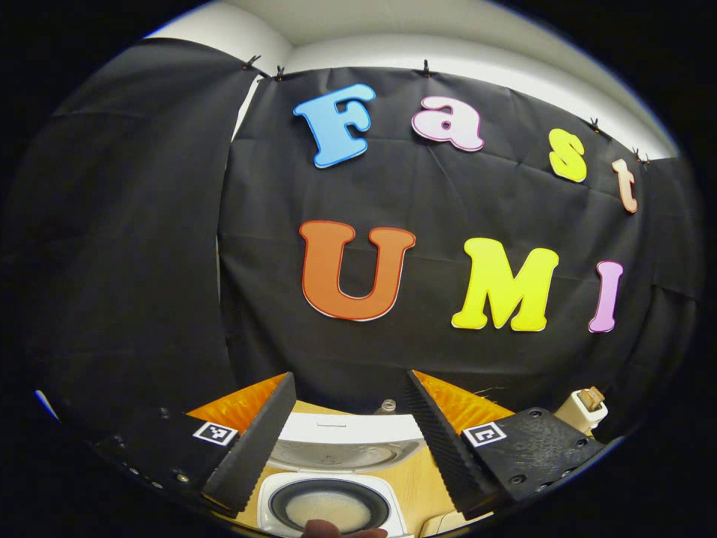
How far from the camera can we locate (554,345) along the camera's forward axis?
54.1 cm

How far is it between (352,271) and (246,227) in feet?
1.134

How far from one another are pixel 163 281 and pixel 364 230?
22.08 inches

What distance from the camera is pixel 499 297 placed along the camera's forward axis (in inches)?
22.76

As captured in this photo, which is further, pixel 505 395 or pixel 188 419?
pixel 505 395

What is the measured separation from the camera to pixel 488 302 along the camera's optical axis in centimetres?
58.6

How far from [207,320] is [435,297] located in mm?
659

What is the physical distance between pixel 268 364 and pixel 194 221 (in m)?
0.543

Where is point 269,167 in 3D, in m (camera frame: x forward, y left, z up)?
(0.623, 0.266, 0.345)

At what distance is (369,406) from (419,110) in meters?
1.047

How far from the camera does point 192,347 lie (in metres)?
0.536

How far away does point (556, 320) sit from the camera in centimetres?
54.8

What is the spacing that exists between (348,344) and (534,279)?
1.910ft

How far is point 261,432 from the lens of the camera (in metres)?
0.077

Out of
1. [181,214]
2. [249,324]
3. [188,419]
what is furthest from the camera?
[249,324]

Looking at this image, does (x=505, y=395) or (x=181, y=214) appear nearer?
(x=181, y=214)

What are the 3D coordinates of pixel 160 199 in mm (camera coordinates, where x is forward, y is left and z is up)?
(422, 502, 202)

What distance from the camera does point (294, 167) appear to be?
615 millimetres

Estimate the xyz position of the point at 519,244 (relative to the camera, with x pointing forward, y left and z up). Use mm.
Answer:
(557, -452, 78)

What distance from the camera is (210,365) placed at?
1.937 feet

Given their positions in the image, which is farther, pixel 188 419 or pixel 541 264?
pixel 541 264

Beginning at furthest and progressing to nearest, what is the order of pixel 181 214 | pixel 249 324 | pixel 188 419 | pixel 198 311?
1. pixel 249 324
2. pixel 198 311
3. pixel 181 214
4. pixel 188 419

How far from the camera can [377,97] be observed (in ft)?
1.816
